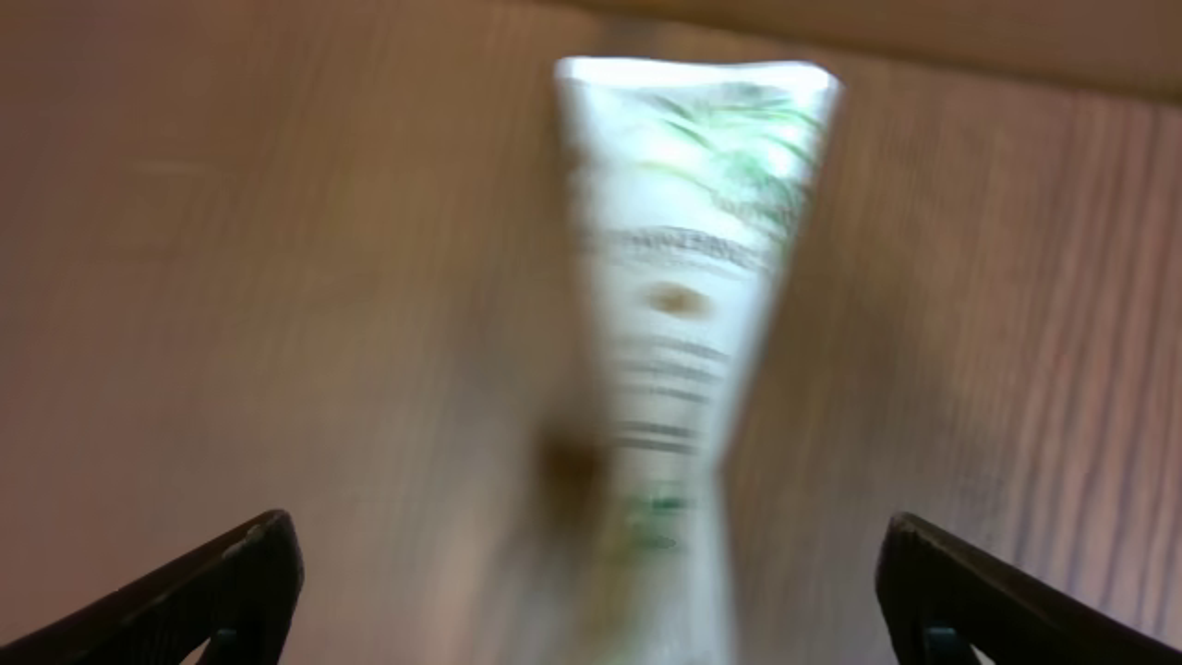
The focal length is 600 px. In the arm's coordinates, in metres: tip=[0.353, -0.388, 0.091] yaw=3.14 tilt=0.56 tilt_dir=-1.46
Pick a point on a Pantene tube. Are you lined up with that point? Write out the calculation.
Pantene tube: pixel (695, 137)
Going straight down, the gripper lands at: (608, 478)
Gap right in the image ~ 0.025 m
Gap up in the image ~ 0.091 m
Image right, in the arm's axes = (cos(yaw), sin(yaw)) = (cos(3.14), sin(3.14)) = (-1.000, 0.002)
Image up, in the arm's axes = (-sin(yaw), cos(yaw)) = (-0.002, -1.000)
Move = gap right * image right + gap up * image up = 0.025 * (-1.000, 0.002) + 0.091 * (-0.002, -1.000) = (-0.025, -0.091) m
Target = tip + move = (0.353, -0.388) + (-0.025, -0.091) = (0.328, -0.479) m
Distance to move = sqrt((-0.025)**2 + (-0.091)**2) = 0.094 m
Lined up (within 0.02 m)? 0.094 >= 0.02, so no
